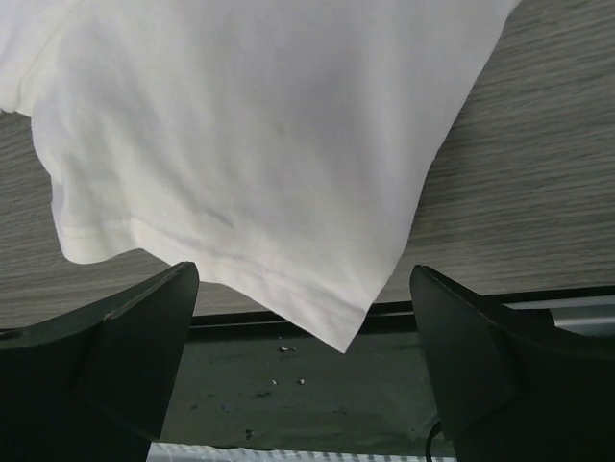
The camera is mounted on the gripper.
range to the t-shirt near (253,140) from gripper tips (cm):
5.9
